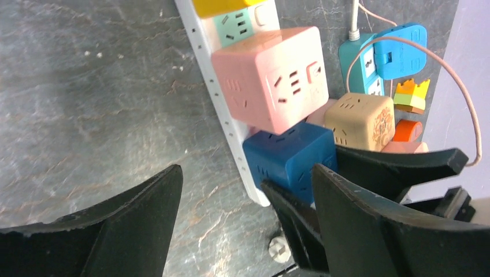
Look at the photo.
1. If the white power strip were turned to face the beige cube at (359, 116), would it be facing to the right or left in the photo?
right
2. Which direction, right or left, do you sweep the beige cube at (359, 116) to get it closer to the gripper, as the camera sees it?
left
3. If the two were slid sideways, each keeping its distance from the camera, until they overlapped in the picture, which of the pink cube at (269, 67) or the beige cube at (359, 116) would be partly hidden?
the beige cube
